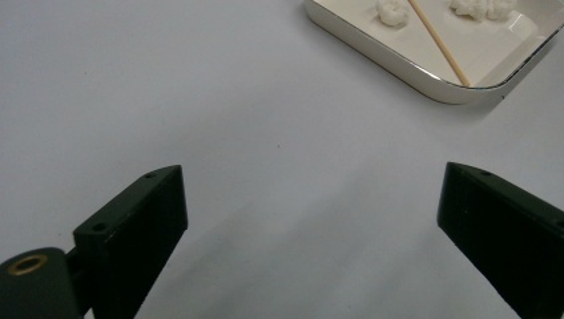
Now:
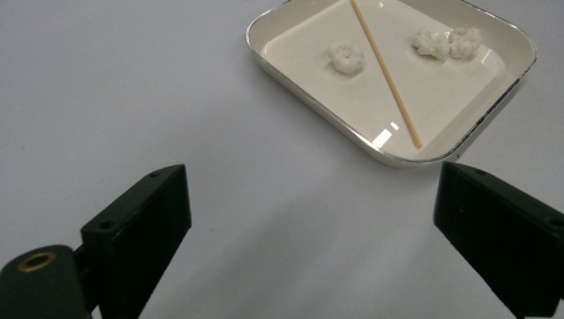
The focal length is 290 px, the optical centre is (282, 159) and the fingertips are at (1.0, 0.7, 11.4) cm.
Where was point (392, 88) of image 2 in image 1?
[436, 40]
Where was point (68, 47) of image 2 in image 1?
out of view
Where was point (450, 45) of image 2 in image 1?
[487, 6]
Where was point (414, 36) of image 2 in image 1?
out of view
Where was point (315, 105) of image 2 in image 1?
[373, 42]
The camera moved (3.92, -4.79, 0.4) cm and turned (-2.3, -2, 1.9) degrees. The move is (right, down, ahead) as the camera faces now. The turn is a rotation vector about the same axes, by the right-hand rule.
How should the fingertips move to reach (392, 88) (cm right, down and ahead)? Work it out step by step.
Same point in image 1: (436, 40)
Lens distortion: small
Corrected for the turn = (436, 40) rotated by (2.3, 2, -1.9) degrees = (448, 18)
Disparity in y = 18 - 88 = -70 px
Pixels from centre = 18 - 159 = -141 px
Depth = (focal length * move down - pixels from centre * move ahead) / disparity = (290 * (-4.79) - (-141) * 0.4) / (-70) = (-1389.1 - (-56.4)) / (-70) = -1332.7 / (-70) = 19.0 cm
Right of the camera = (x - centre x) * depth / focal length = (392 - 282) * 19.0 / 290 = 7.2 cm
Down from the camera = (y - centre y) * depth / focal length = (88 - 159) * 19.0 / 290 = -4.7 cm
From the fingertips = (right, down, depth) - fingertips = (7.2, -4.7, 19.0) - (1.0, 0.7, 11.4) = (6.2, -5.4, 7.6) cm
Between the fingers? no
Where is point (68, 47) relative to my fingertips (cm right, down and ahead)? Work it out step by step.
Same point in image 1: out of view, so can't triangulate
Depth by eye: about 21.1 cm
Right of the camera: about -15.8 cm
Down from the camera: about -8.3 cm
From the fingertips = (right, down, depth) - fingertips = (-15.8, -8.3, 21.1) - (1.0, 0.7, 11.4) = (-16.8, -9.0, 9.7) cm
Between the fingers? no
